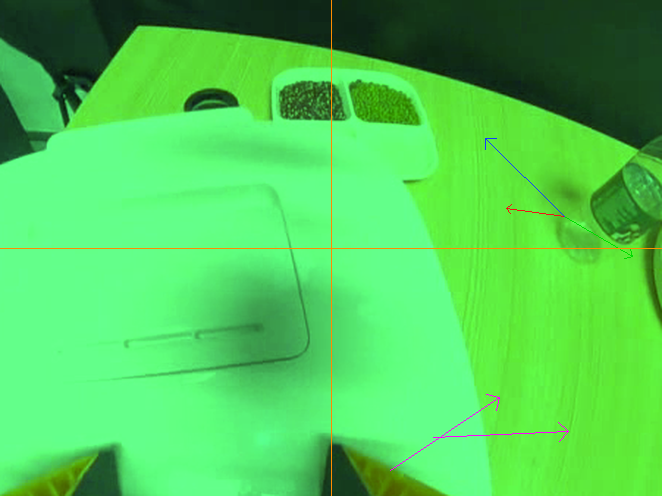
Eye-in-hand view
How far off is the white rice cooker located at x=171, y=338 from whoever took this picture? 16.6 cm
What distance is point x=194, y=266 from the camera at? 18.2 cm
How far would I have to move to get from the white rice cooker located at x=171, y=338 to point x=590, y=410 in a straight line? 37.7 cm
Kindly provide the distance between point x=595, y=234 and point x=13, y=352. 51.1 cm
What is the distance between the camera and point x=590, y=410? 35.6 cm
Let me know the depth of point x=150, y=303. 17.2 cm
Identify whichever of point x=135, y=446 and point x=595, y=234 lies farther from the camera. Point x=595, y=234
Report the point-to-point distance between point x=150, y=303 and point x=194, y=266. 2.5 cm
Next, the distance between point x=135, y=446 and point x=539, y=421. 32.7 cm
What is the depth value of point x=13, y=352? 15.0 cm
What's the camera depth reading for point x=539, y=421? 34.1 cm
